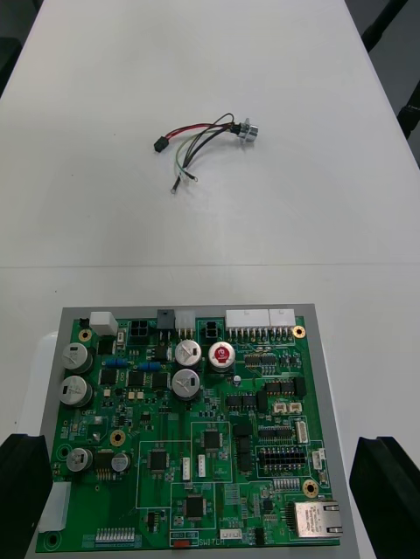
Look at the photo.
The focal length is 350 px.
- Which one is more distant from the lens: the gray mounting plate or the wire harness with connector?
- The wire harness with connector
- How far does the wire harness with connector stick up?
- 0.025 m
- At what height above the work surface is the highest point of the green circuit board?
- 0.154 m
